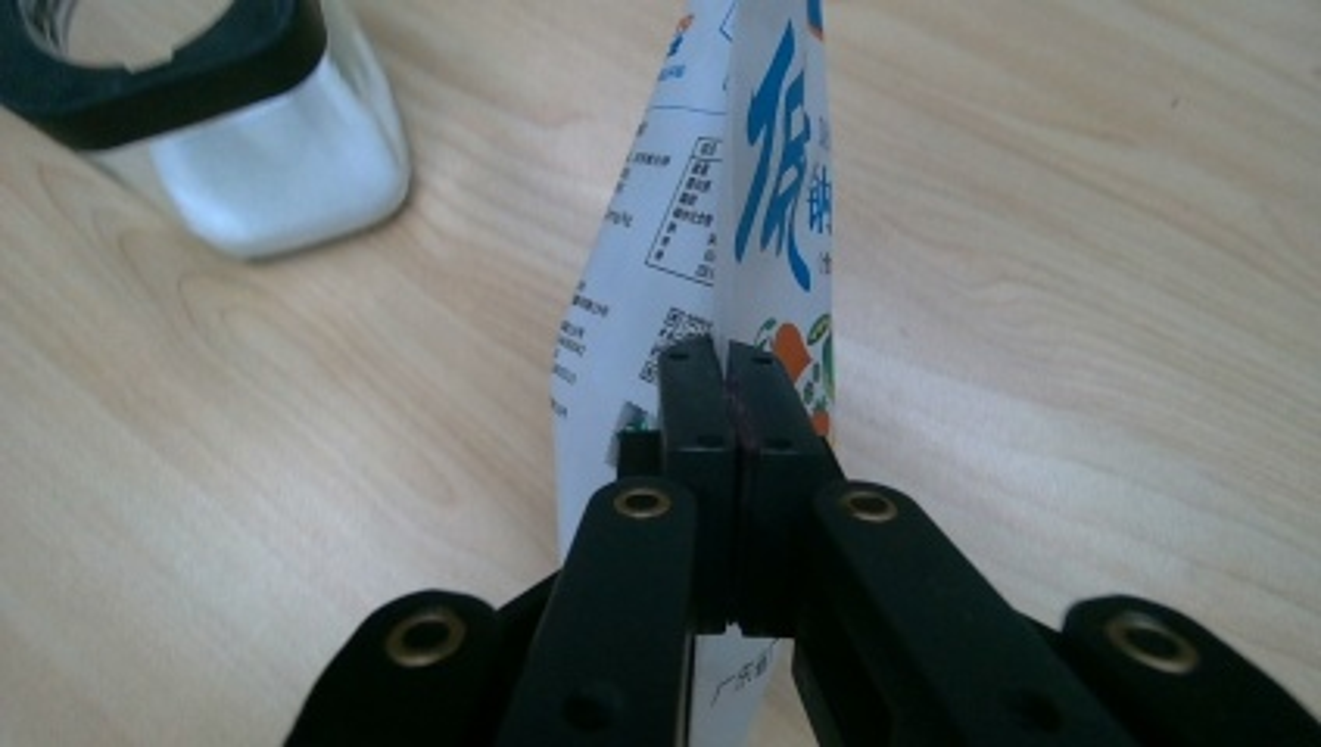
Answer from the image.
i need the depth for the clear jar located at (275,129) 7.9 inches
